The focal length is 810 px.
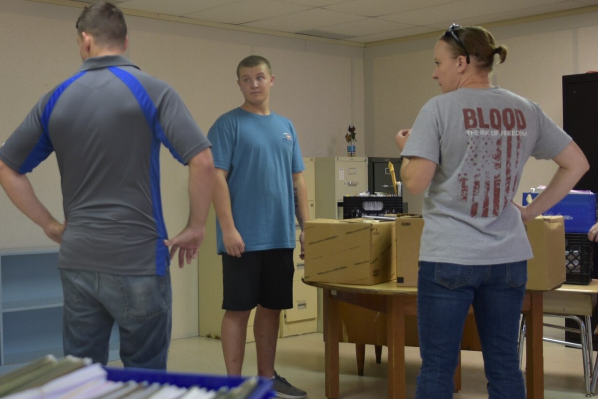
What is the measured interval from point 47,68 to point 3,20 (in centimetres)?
42

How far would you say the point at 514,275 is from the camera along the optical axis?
8.32 feet

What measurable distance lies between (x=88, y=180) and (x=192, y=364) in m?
3.11

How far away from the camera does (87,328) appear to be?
2214mm

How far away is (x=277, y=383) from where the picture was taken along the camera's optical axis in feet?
13.6

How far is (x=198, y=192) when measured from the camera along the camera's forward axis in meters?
2.33

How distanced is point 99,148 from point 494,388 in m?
1.47

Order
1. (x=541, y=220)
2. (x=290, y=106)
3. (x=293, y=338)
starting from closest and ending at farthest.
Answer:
(x=541, y=220) < (x=293, y=338) < (x=290, y=106)

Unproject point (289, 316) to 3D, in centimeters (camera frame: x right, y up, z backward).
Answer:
(-8, -88, -604)

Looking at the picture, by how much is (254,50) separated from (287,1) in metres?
1.08

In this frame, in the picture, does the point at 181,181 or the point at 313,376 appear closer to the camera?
the point at 313,376

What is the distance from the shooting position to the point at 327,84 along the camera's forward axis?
7488mm

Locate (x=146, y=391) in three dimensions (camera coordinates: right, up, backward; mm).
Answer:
(-189, -239, -983)

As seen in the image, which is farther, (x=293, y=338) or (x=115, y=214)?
(x=293, y=338)

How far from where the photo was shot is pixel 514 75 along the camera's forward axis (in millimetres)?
6784

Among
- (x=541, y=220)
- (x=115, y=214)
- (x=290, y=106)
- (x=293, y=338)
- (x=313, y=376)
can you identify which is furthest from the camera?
(x=290, y=106)

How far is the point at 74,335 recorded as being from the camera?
2208mm

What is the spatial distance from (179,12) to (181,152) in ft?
13.5

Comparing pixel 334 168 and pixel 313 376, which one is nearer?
pixel 313 376

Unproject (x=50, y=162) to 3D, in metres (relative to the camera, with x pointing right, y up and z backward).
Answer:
(-1.74, 0.26, -5.57)

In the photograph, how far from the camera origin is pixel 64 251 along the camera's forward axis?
7.25 feet

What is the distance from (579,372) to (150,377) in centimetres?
429

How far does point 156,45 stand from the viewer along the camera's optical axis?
6.07 meters
